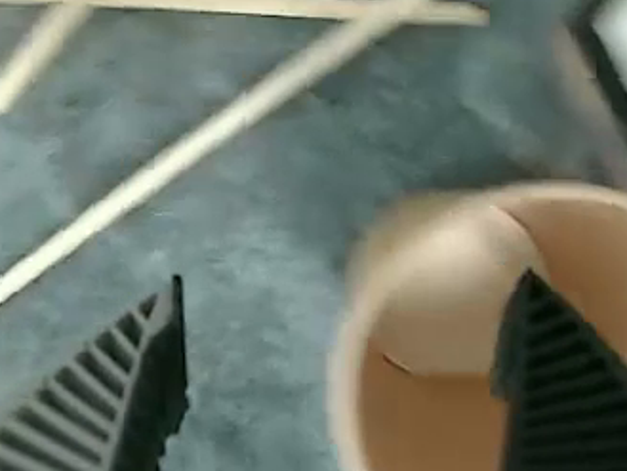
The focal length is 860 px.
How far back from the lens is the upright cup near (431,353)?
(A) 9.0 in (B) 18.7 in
A

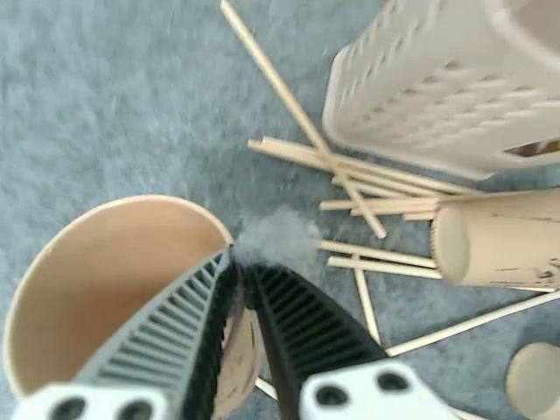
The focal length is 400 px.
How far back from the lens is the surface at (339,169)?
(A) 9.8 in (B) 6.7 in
A

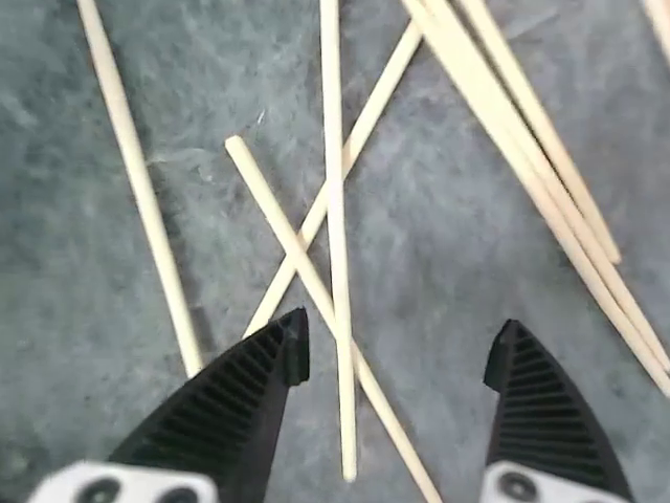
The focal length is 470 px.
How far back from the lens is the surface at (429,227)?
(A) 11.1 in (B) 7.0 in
B

